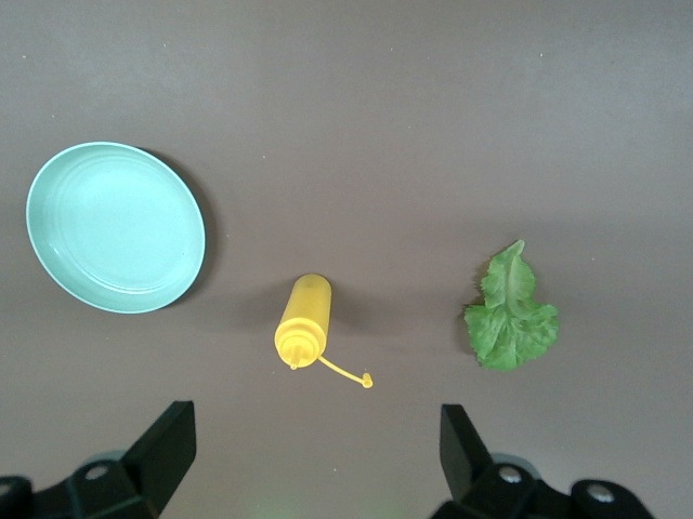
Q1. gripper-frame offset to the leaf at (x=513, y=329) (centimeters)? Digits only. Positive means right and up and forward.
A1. +22.1, -6.7, +35.4

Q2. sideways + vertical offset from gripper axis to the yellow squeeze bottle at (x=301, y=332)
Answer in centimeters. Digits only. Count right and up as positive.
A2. -3.0, -2.8

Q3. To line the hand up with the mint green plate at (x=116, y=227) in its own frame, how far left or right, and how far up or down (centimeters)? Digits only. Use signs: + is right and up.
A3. -25.8, +6.1

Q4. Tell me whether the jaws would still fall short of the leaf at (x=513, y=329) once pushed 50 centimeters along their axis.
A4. Nope.

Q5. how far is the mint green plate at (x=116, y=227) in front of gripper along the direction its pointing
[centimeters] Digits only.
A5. 33.5

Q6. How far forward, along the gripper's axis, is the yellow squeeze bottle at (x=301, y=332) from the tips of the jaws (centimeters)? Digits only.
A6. 20.8

